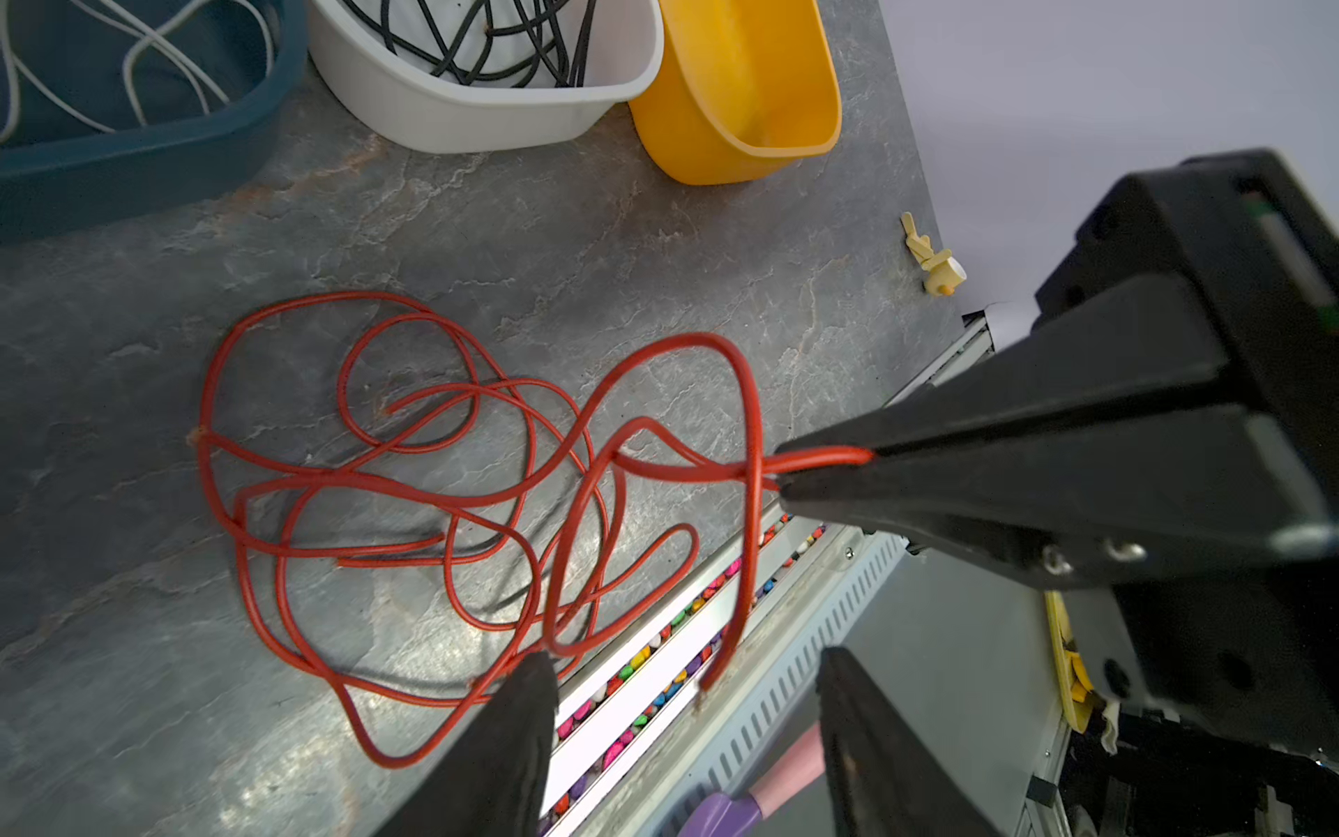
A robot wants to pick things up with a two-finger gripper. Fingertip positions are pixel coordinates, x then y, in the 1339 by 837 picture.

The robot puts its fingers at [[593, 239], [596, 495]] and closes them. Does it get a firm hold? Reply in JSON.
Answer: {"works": false, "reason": "misses"}

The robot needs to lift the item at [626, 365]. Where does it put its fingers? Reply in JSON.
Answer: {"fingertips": [[628, 418], [709, 416]]}

